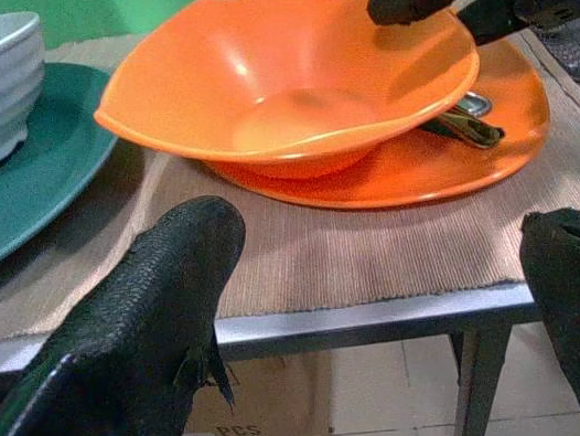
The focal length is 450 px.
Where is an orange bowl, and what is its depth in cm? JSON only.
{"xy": [283, 84], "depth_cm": 28.5}
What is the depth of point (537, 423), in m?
0.72
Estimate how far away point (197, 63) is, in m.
0.26
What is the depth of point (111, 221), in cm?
22.8
